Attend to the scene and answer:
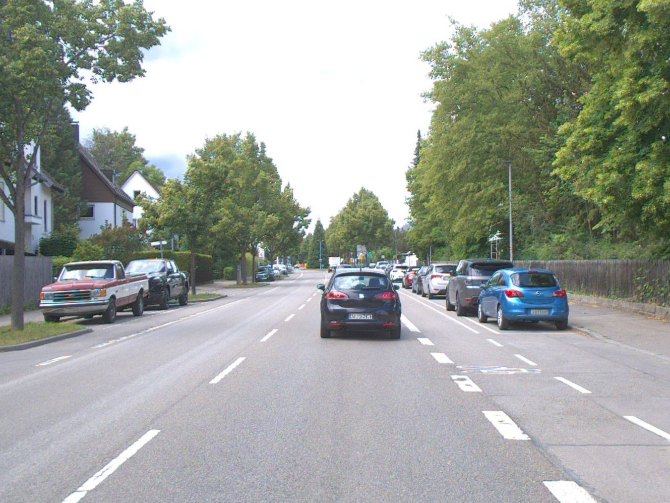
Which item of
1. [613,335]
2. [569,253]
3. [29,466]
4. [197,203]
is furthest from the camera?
[197,203]

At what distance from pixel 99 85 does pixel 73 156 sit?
1421 inches

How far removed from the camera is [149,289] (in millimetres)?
29367

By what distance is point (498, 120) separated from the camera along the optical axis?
140 feet

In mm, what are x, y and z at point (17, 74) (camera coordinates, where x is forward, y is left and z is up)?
(18229, 6948, 3686)

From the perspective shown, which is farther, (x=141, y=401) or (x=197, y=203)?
(x=197, y=203)

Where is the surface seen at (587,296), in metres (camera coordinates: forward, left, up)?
(27.39, -8.59, -1.48)

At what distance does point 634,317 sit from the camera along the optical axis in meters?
21.0

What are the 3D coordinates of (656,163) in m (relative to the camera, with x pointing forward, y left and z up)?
(19.46, -7.79, 2.03)

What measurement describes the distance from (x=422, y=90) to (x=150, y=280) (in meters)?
23.7

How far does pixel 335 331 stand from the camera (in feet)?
55.0

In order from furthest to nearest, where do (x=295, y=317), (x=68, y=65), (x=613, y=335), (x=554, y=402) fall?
(x=295, y=317)
(x=68, y=65)
(x=613, y=335)
(x=554, y=402)

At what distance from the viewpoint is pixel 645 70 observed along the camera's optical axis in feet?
63.1

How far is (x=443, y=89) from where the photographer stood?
1770 inches

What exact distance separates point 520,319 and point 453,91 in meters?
26.8

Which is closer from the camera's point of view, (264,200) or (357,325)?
(357,325)

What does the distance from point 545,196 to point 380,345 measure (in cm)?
2580

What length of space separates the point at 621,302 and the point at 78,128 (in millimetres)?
47019

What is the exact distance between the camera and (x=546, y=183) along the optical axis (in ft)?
124

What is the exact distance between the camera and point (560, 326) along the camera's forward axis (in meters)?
20.0

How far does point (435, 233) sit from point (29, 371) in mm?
62513

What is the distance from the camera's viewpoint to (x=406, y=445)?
23.0 feet

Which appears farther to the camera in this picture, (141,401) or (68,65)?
(68,65)
